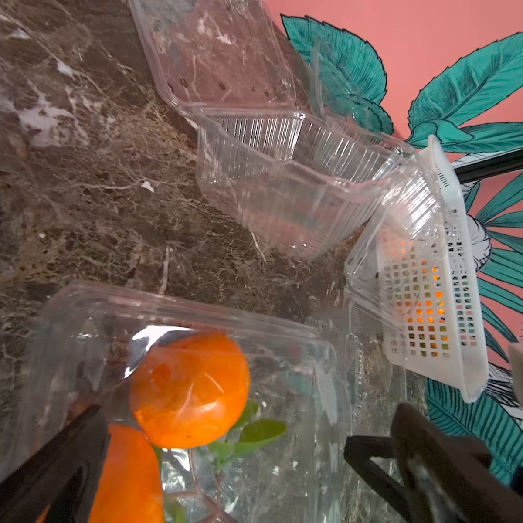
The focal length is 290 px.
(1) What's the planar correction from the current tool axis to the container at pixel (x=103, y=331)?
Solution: 81 mm left / 24 mm down
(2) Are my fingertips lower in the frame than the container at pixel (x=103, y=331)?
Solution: yes
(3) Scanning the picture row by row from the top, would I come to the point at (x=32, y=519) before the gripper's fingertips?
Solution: no
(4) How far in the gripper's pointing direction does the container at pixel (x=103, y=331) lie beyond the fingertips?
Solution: 68 mm
